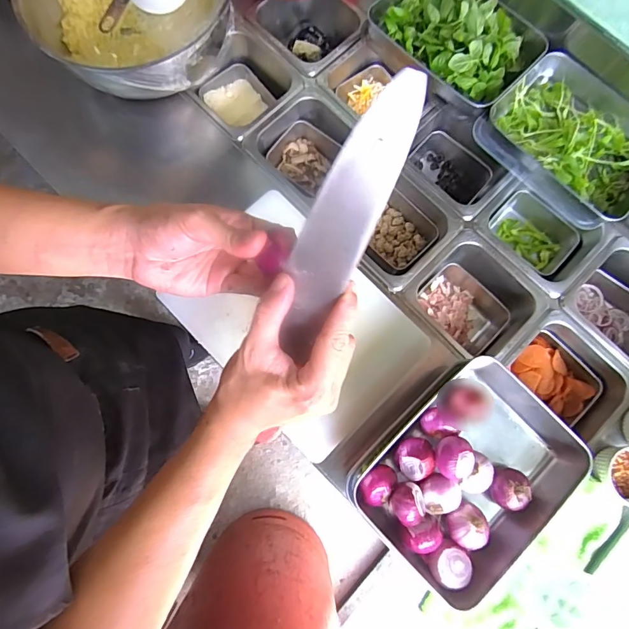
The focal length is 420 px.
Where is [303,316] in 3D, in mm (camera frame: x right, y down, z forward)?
(-9, 2, 338)

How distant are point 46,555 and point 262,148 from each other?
2.008ft

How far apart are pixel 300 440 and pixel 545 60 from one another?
71.2 centimetres

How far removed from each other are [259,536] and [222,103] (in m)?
0.981

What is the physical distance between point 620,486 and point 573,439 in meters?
0.139

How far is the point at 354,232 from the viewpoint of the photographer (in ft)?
0.919

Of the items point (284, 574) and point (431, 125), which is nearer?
point (431, 125)

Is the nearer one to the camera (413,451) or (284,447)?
(413,451)

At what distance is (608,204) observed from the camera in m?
0.651

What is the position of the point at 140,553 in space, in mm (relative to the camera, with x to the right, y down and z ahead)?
(-131, 179, 312)

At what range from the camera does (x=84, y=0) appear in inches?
26.60

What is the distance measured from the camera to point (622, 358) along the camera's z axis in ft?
2.037

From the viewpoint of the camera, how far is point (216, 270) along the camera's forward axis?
368 millimetres

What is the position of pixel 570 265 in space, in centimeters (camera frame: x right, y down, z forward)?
(41.6, -8.0, 67.7)

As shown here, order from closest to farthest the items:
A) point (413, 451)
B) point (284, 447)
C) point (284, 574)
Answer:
point (413, 451) → point (284, 574) → point (284, 447)

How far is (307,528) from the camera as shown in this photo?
4.098 feet

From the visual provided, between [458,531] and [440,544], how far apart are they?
26mm

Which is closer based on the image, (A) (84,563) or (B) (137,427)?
(A) (84,563)

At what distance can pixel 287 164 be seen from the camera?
755 mm

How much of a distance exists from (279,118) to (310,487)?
1088 millimetres

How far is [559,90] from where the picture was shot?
679 millimetres

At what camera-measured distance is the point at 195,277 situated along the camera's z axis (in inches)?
14.37

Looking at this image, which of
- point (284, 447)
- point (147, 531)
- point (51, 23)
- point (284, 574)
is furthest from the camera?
point (284, 447)
